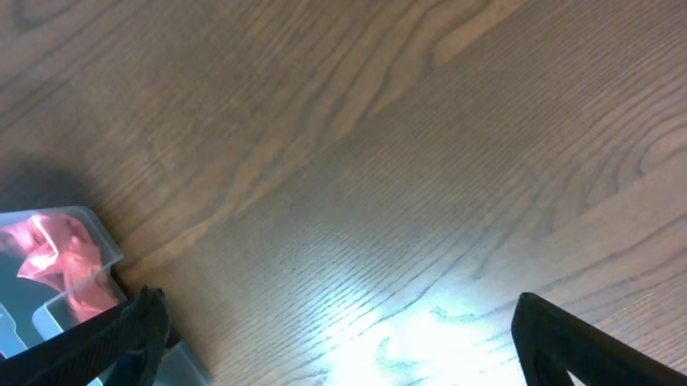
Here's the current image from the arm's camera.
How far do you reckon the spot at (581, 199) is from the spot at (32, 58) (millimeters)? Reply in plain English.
516 millimeters
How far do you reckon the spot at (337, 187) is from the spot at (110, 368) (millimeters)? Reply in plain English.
250 millimeters
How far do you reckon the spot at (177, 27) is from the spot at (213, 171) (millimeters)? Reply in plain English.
131 millimeters
